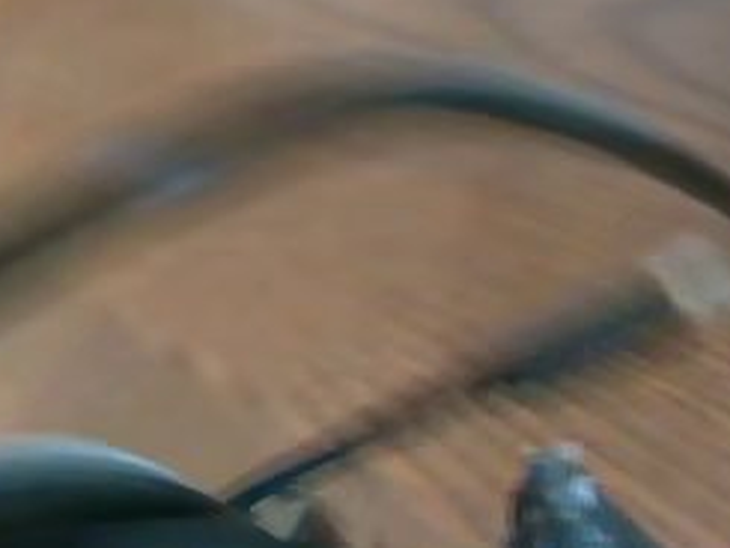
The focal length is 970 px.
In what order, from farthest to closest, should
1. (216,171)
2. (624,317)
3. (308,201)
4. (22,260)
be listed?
(22,260) > (216,171) > (308,201) > (624,317)

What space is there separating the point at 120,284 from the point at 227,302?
9.2 centimetres

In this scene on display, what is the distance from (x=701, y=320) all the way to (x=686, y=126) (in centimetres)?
8.9

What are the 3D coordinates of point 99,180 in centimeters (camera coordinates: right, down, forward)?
(-17.9, -6.3, 63.8)

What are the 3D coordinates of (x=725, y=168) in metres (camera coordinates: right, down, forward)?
(0.146, -0.044, 0.404)

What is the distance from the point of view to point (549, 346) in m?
0.41

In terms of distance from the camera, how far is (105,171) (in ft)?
2.09

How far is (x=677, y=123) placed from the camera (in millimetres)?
425

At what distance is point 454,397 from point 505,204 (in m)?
0.09

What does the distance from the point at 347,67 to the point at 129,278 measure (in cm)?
18.2

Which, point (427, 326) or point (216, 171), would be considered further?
point (216, 171)

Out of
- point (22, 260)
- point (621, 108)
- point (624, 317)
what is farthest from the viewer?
point (22, 260)

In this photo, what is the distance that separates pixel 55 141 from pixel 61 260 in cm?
11.4

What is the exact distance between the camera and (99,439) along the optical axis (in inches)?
20.99

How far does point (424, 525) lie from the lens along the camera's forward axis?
16.12 inches

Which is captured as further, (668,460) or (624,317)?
(624,317)

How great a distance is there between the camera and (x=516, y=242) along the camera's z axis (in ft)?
1.46

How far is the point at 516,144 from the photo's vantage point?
1.530 feet

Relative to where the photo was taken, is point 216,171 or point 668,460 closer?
point 668,460

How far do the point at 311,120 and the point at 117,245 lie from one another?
5.92 inches

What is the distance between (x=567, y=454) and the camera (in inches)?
15.37

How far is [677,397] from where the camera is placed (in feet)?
1.24

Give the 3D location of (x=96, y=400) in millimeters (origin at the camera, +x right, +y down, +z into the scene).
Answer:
(-154, 72, 548)
